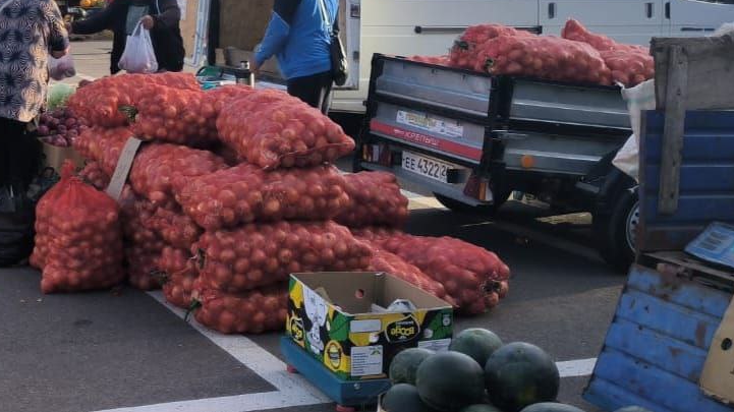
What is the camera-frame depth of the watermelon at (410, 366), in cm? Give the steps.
Edges: (417, 347), (396, 383)
True size parallel to the image plane ≈ 16.4 cm
Size in pixels = √((417 − 396)² + (383 − 347)²) = 42 px
Focal length ≈ 1040 px
Distance = focal length × true size ÷ size in pixels = 1040 × 16.4 ÷ 42 = 406.1 cm
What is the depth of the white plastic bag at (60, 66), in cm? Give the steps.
Edges: (47, 66), (75, 66)
True size parallel to the image plane ≈ 22.8 cm
Size in pixels = 75 − 47 = 28 px
Distance = focal length × true size ÷ size in pixels = 1040 × 22.8 ÷ 28 = 846.9 cm
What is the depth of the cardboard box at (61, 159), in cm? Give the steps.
Edges: (43, 159), (83, 159)
True size parallel to the image plane ≈ 28.8 cm
Size in pixels = 83 − 43 = 40 px
Distance = focal length × true size ÷ size in pixels = 1040 × 28.8 ÷ 40 = 748.8 cm
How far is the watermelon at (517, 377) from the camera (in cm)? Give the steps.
Edges: (484, 377), (560, 377)
True size parallel to the image plane ≈ 27.7 cm
Size in pixels = 560 − 484 = 76 px
Distance = focal length × true size ÷ size in pixels = 1040 × 27.7 ÷ 76 = 379.1 cm
